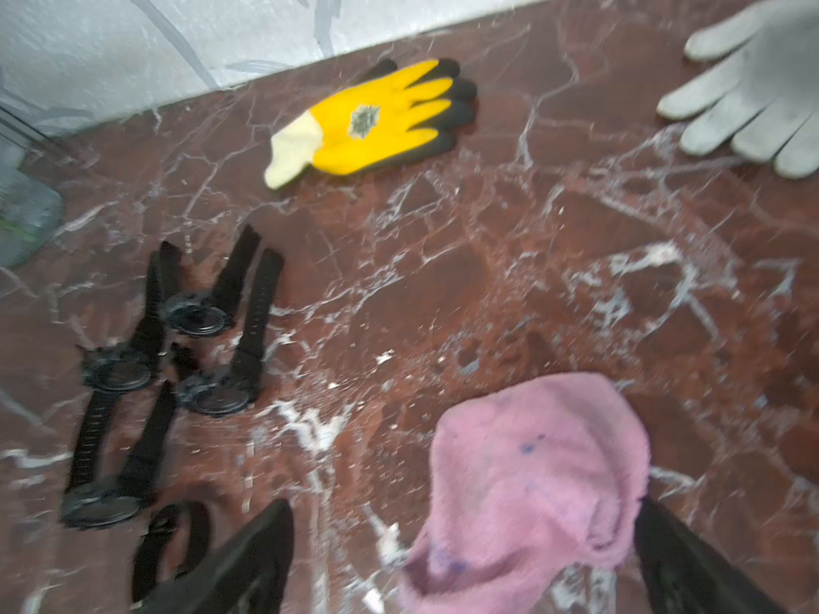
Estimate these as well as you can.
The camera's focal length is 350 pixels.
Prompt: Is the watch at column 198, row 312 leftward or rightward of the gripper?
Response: left

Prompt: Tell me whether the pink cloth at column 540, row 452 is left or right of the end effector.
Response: right

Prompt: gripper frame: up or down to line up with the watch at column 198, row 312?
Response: down

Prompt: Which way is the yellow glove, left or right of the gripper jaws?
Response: left

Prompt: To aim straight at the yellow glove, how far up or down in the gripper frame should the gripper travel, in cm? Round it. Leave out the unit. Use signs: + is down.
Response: -9

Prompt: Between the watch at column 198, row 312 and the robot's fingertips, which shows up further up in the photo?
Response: the watch at column 198, row 312

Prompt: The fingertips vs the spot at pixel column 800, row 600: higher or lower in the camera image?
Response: higher

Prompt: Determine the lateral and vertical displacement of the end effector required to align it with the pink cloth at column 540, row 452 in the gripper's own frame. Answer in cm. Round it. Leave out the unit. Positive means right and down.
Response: 5, 8

